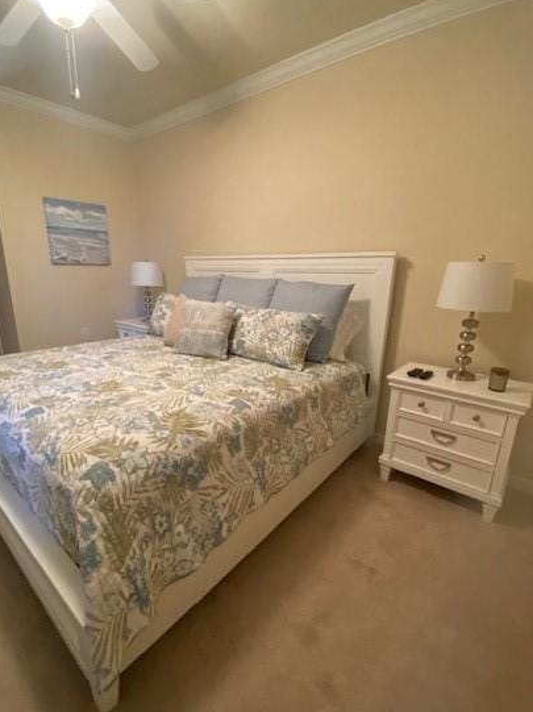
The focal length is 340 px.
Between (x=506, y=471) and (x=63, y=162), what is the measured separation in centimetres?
404

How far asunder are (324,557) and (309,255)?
1.91 m

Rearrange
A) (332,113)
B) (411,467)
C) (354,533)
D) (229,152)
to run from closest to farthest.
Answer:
(354,533) < (411,467) < (332,113) < (229,152)

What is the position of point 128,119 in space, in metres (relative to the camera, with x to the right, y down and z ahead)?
(-1.32, -2.24, 3.21)

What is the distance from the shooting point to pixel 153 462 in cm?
96

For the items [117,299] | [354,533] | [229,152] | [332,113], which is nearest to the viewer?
[354,533]

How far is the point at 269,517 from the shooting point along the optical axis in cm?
148

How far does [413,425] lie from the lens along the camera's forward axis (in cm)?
190

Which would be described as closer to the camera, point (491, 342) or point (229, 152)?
point (491, 342)

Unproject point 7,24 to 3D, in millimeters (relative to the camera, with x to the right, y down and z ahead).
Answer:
(-1151, -1463, 1480)

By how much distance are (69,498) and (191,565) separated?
1.47 feet

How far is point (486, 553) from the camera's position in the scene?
61.2 inches

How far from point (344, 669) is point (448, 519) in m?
0.97

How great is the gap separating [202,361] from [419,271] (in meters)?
1.44

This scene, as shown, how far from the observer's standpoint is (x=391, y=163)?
2.16m

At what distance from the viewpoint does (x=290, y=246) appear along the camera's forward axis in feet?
8.70

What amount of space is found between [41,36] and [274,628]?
3.33 m

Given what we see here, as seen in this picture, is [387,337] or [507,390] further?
[387,337]

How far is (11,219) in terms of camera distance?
9.15 feet

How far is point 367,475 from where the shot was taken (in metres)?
2.10

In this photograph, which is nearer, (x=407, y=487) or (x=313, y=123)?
(x=407, y=487)

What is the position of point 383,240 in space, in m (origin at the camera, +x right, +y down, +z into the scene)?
(0.75, -0.74, 2.26)

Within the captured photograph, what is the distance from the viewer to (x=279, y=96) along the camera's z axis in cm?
250
